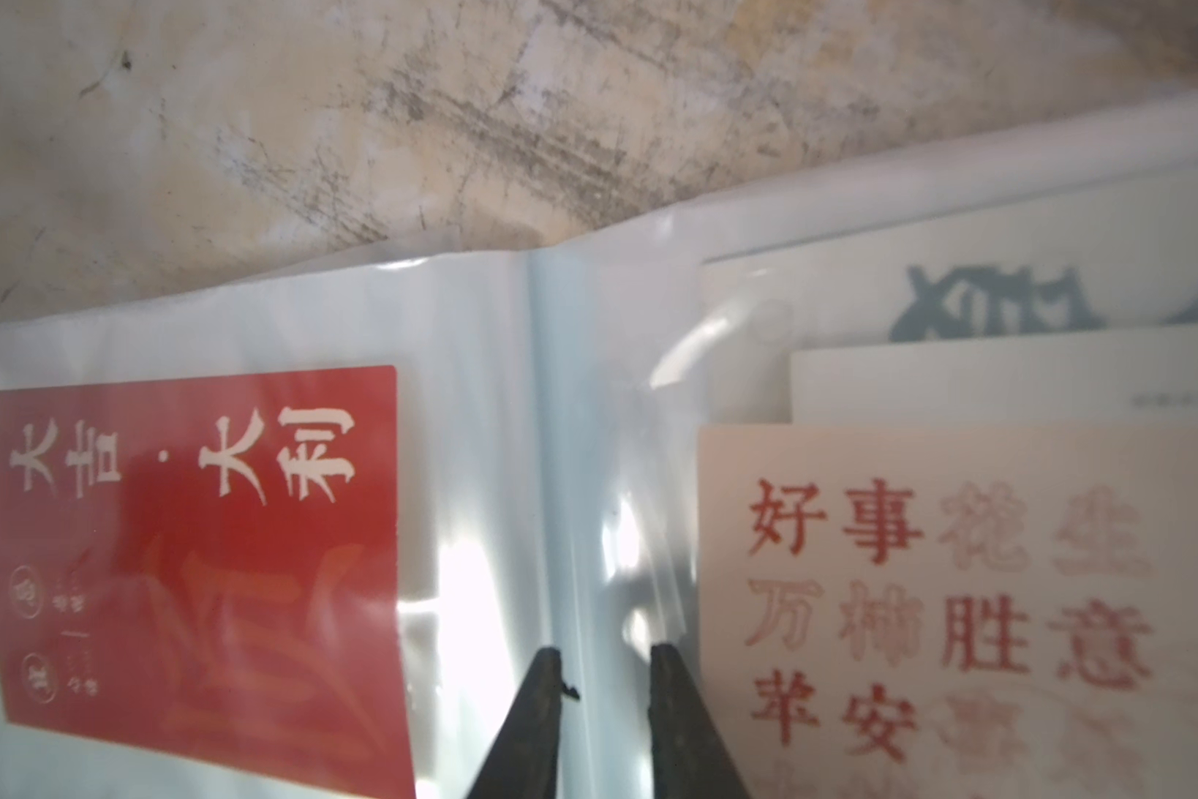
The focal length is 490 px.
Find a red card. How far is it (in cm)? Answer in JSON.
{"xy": [193, 505], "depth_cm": 12.1}
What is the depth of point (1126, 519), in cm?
6.6
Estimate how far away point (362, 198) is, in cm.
12.5
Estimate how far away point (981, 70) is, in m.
0.099
